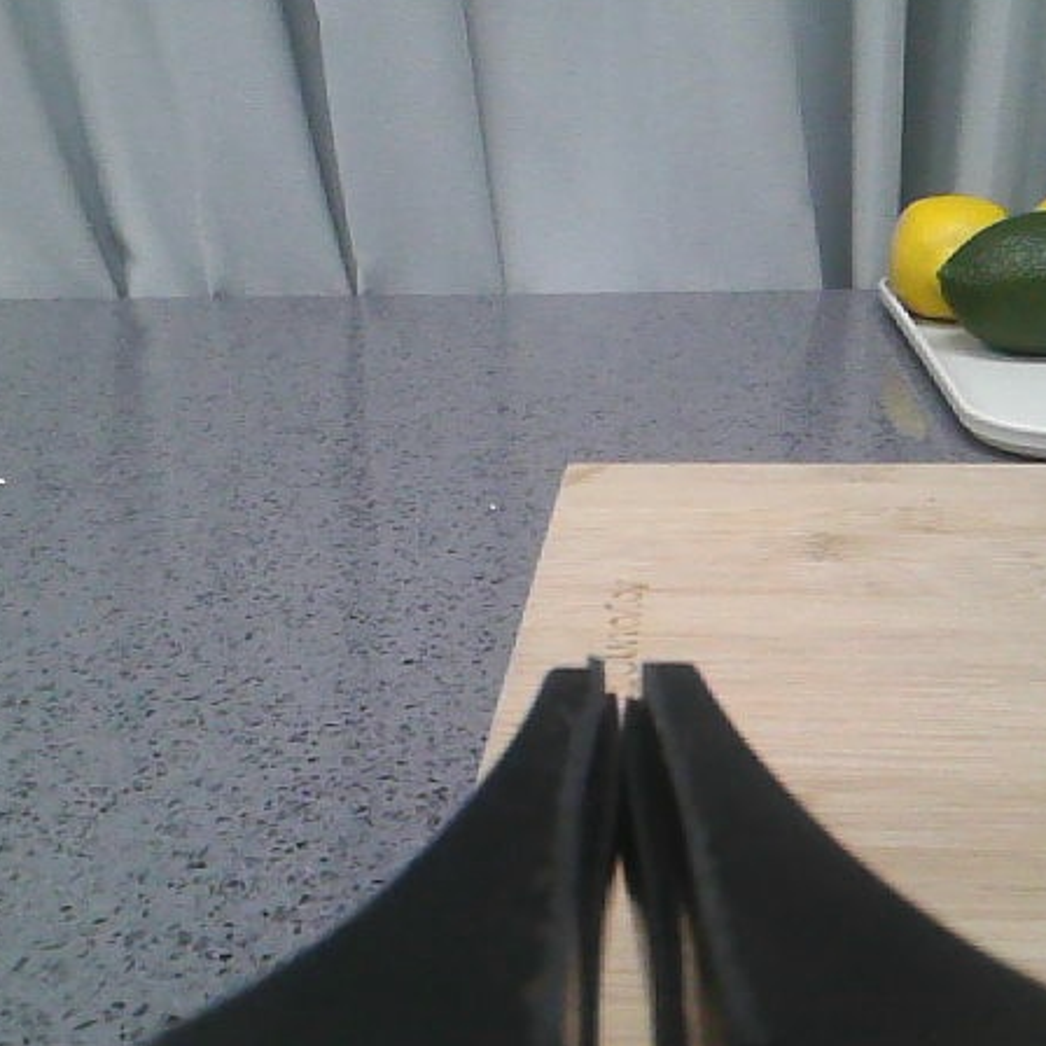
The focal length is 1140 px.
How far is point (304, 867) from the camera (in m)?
0.230
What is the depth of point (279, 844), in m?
0.237
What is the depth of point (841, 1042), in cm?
5.9
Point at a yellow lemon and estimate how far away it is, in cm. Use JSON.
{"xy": [937, 222], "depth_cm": 57.4}
